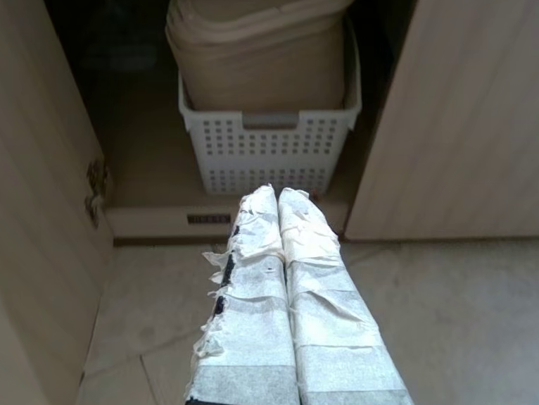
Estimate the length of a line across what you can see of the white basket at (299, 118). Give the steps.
Physical size ≈ 25.4 cm
Edge pixels: (194, 150), (361, 101)
Size in pixels = √((361 - 194)² + (150 - 101)²) = 174 px
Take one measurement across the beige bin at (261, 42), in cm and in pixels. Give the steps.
Physical size ≈ 23.1 cm
Edge pixels: (169, 42), (342, 42)
Size in pixels = 342 - 169 = 173 px
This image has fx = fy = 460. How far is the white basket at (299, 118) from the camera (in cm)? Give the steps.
Depth = focal length · physical size / size in pixels = 460 · 25.4 / 174 = 67.1 cm
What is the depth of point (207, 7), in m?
0.562
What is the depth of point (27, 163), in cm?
49.9
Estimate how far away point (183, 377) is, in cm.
71.3
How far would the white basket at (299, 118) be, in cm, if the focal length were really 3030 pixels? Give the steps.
Depth = focal length · physical size / size in pixels = 3030 · 25.4 / 174 = 442.3 cm
